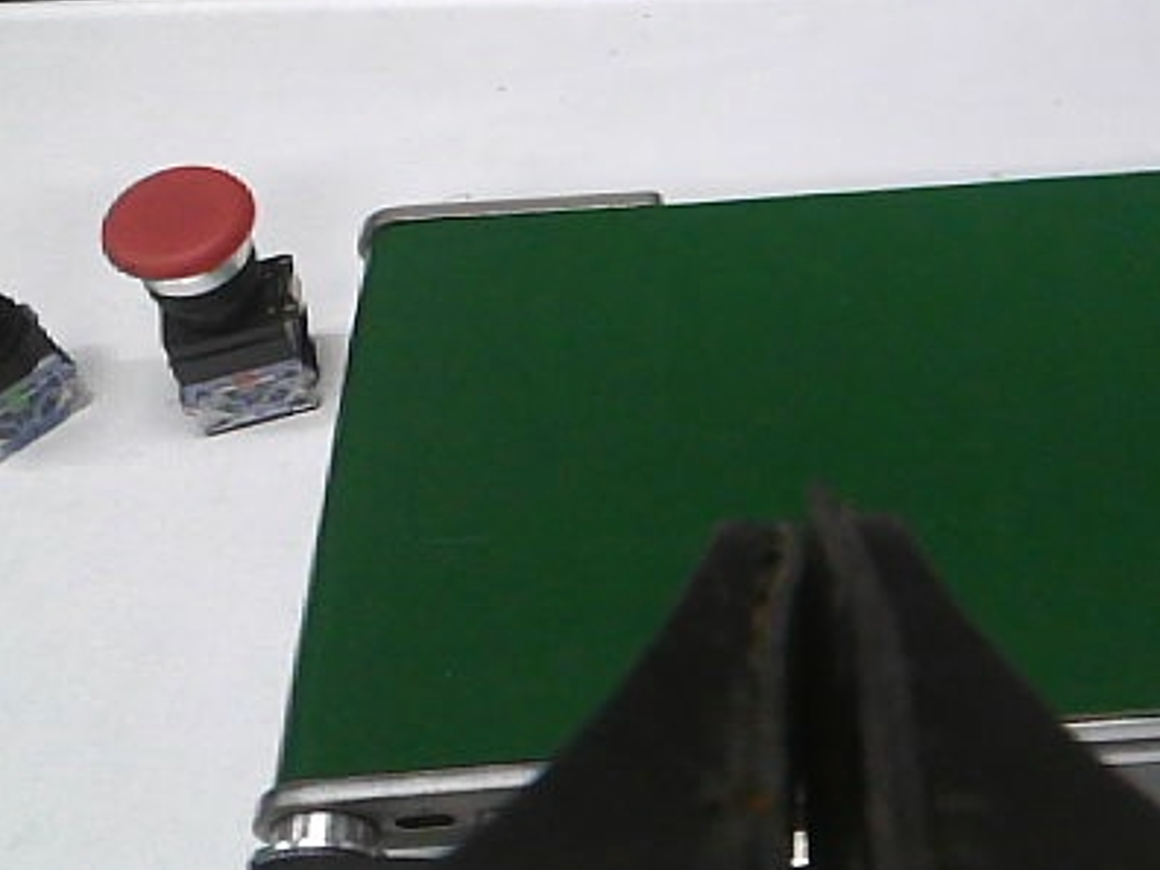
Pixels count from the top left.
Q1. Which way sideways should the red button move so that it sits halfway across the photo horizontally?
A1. right

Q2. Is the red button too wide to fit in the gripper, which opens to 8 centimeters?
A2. no

